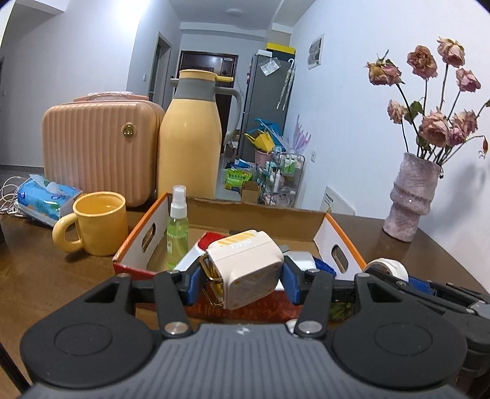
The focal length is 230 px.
- What depth would a depth sensor at the camera report for the green spray bottle at x=177, y=233? Answer in a sentence.
- The picture puts the green spray bottle at x=177, y=233 at a depth of 11.8in.
- I want to know how far the cardboard box at x=340, y=242 is from the camera. Answer in a sentence.
- From the lens, the cardboard box at x=340, y=242 is about 14.5in away.
- Width across the cream power adapter at x=245, y=267, please. Tell me briefly.
- In reality, the cream power adapter at x=245, y=267 is 1.7in wide.
- Find the depth of the yellow mug at x=98, y=223. Answer in a sentence.
- The yellow mug at x=98, y=223 lies at roughly 11.5in from the camera.
- what's the real distance the yellow mug at x=98, y=223 to the cardboard box at x=340, y=242
Answer in a sentence.
- The distance of the yellow mug at x=98, y=223 from the cardboard box at x=340, y=242 is about 15.5in.
